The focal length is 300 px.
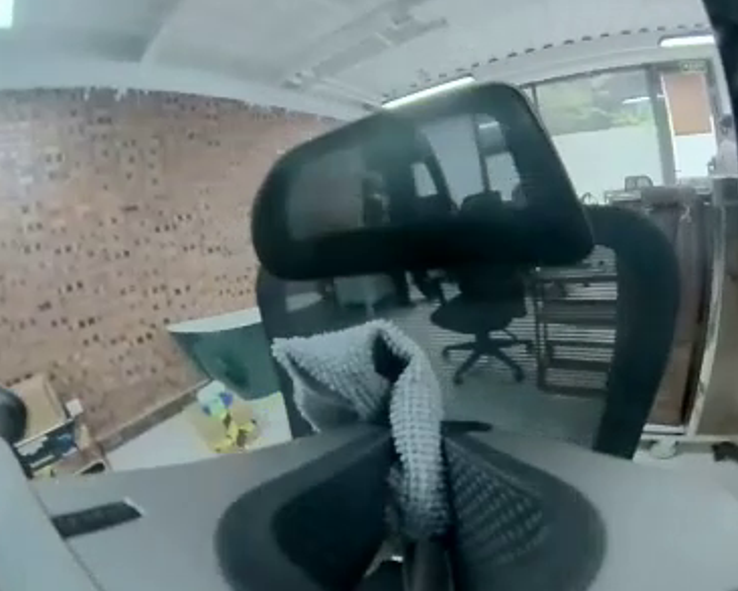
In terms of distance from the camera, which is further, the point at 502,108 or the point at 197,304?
the point at 197,304

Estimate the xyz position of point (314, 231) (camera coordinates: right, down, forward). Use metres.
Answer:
(-0.061, -0.070, 0.333)

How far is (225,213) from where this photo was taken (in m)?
2.468

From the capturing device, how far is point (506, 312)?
0.881ft

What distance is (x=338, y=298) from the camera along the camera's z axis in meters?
0.379

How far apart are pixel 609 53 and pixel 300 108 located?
11.666 feet

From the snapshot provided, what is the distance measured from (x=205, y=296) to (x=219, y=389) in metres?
0.874

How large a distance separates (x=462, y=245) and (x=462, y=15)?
257.9 centimetres

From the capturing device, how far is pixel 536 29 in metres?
2.090

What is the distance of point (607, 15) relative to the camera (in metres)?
1.638

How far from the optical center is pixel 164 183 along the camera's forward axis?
2.060m

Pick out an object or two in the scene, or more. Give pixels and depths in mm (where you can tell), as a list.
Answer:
- headrest (419, 199): 268 mm
- cloth (383, 379)

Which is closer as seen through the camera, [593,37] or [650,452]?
[650,452]

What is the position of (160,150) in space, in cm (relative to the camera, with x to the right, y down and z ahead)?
(-163.5, -106.2, 200.7)

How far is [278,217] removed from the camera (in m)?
0.341

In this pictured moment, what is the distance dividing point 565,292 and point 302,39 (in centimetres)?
302.5

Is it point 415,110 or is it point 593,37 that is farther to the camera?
point 593,37

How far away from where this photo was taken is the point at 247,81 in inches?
98.15
